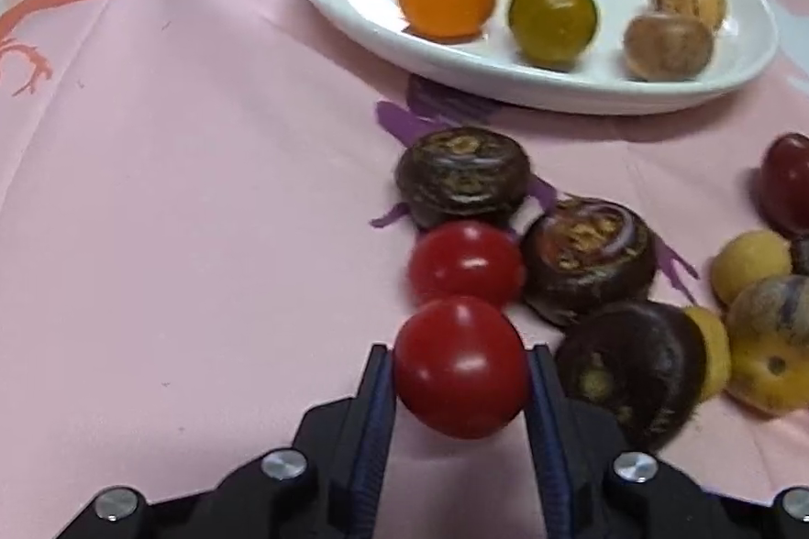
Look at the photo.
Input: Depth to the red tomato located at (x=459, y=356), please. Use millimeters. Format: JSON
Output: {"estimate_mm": 109}
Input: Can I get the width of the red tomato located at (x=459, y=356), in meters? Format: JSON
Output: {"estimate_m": 0.030}
